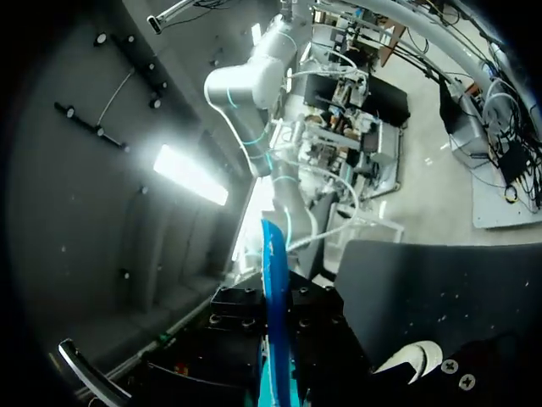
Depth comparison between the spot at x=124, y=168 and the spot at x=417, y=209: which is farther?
The spot at x=124, y=168
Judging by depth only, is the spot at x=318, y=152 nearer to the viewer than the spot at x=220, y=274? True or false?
True
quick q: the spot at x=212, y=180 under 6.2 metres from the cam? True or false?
True
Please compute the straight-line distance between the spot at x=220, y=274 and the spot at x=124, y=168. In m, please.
4.55 metres
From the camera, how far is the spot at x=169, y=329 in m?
2.71 metres
